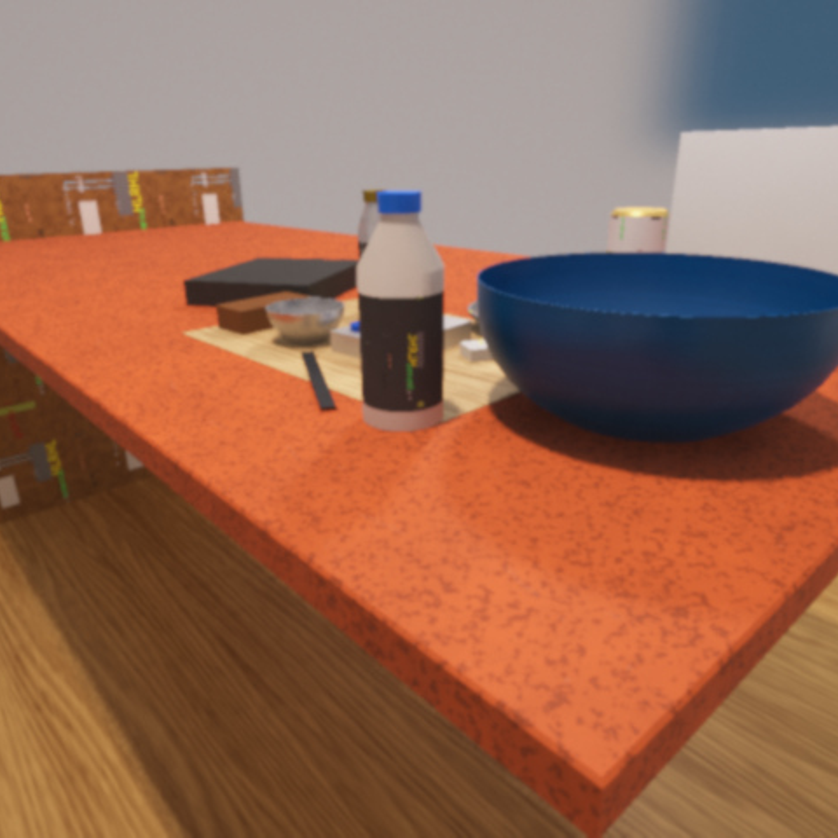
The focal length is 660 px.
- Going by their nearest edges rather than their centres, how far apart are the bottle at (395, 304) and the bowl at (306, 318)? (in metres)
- 0.18 meters
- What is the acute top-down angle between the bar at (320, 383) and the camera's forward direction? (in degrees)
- 15°
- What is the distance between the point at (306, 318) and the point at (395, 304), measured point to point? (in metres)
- 0.24 meters
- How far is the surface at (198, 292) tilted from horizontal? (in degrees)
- 90°
